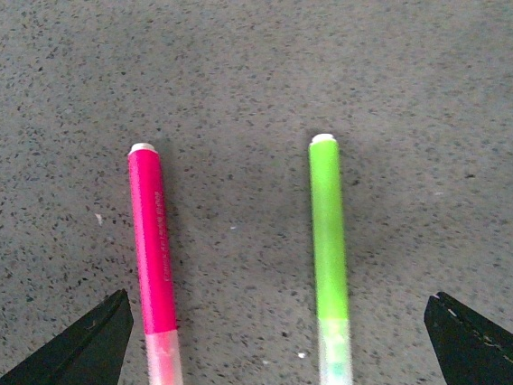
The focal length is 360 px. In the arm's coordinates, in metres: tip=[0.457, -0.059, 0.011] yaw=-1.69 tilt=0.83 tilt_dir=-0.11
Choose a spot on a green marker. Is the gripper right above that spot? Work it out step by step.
Green marker: pixel (335, 361)
Going straight down, the gripper lands at: (257, 316)
Error right in the picture ~ 0.037 m
Error up in the picture ~ -0.020 m
Picture right, in the arm's axes = (cos(yaw), sin(yaw)) = (cos(-1.69), sin(-1.69)) = (-0.119, -0.993)
Picture up, in the arm's axes = (-sin(yaw), cos(yaw)) = (0.993, -0.119)
Move = error right * picture right + error up * picture up = 0.037 * (-0.119, -0.993) + (-0.020) * (0.993, -0.119) = (-0.024, -0.034) m
Goal = tip + move = (0.457, -0.059) + (-0.024, -0.034) = (0.433, -0.093) m
Distance to move = sqrt((-0.024)**2 + (-0.034)**2) = 0.042 m
Lined up (within 0.02 m)? 0.042 >= 0.02, so no
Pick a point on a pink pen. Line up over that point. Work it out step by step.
Pink pen: pixel (153, 248)
Going straight down, the gripper lands at: (257, 316)
Error right in the picture ~ -0.051 m
Error up in the picture ~ 0.030 m
Picture right, in the arm's axes = (cos(yaw), sin(yaw)) = (cos(-1.69), sin(-1.69)) = (-0.119, -0.993)
Picture up, in the arm's axes = (-sin(yaw), cos(yaw)) = (0.993, -0.119)
Move = error right * picture right + error up * picture up = -0.051 * (-0.119, -0.993) + 0.030 * (0.993, -0.119) = (0.036, 0.047) m
Goal = tip + move = (0.457, -0.059) + (0.036, 0.047) = (0.493, -0.012) m
Distance to move = sqrt(0.036**2 + 0.047**2) = 0.059 m
Already lined up (within 0.02 m)? 0.059 >= 0.02, so no
